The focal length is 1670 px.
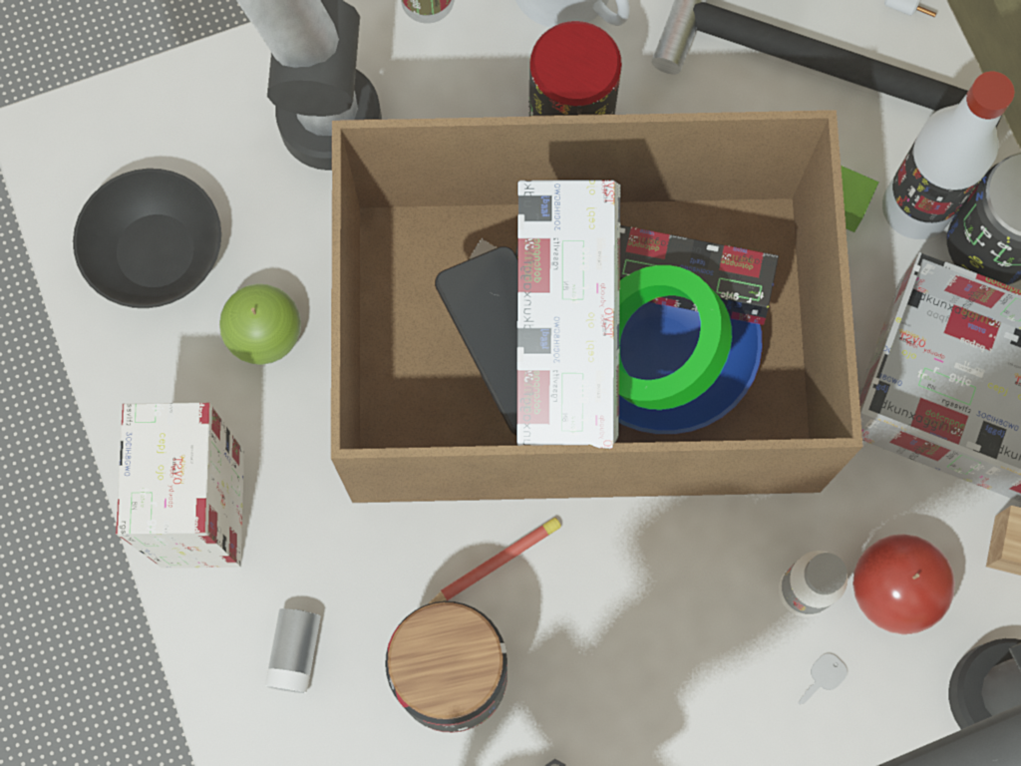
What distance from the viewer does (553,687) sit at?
4.321ft

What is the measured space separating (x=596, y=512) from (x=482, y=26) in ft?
1.449

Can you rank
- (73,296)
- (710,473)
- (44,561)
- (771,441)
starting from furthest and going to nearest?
1. (44,561)
2. (73,296)
3. (710,473)
4. (771,441)

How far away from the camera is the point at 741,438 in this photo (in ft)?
4.481

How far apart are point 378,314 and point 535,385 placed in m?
0.243

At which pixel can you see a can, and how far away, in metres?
(574, 72), 1.333 metres

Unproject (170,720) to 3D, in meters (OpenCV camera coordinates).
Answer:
(-0.439, 0.436, 2.159)

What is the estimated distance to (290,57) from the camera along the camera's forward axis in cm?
125.8

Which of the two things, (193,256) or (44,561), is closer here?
(193,256)

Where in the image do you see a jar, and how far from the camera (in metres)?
(447, 666), 1.188 metres

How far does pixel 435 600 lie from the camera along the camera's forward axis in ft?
4.353

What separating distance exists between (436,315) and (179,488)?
0.296 metres

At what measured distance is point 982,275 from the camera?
1380 mm

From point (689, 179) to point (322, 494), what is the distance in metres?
0.395

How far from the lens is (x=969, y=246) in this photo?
1357 mm

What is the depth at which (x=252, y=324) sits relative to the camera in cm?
133.1

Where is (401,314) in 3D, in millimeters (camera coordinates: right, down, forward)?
(-91, -57, 1393)

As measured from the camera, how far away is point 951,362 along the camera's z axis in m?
1.382

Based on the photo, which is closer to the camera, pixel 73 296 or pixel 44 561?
pixel 73 296
